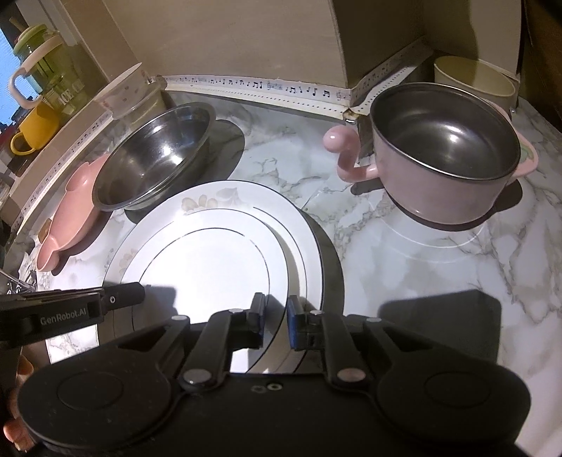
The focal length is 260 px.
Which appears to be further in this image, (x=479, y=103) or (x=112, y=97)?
(x=112, y=97)

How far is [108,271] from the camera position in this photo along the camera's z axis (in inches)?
7.98

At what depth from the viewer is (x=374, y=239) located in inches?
8.02

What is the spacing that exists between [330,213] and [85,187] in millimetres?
465

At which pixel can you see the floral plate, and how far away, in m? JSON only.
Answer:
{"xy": [211, 202], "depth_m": 0.227}

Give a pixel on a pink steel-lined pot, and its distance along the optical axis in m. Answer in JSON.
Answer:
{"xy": [446, 151], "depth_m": 0.192}

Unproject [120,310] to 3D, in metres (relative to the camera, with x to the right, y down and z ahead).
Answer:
(-0.129, 0.060, 0.184)

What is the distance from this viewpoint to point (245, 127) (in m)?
0.333

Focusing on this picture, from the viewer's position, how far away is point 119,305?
16.9 centimetres

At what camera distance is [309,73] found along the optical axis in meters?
0.210

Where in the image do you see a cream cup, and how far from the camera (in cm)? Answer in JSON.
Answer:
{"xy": [474, 83], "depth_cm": 24.5}

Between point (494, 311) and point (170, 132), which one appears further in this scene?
point (170, 132)

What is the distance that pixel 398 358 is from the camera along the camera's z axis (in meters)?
0.060

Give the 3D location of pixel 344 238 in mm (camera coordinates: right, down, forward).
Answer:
(56, 0, 213)

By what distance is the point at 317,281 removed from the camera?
154 mm

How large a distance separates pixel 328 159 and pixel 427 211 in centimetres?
12.4

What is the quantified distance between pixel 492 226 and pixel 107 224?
464 mm

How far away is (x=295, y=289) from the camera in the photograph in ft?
0.518

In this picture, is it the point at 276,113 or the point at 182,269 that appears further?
the point at 276,113

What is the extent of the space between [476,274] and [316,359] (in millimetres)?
141
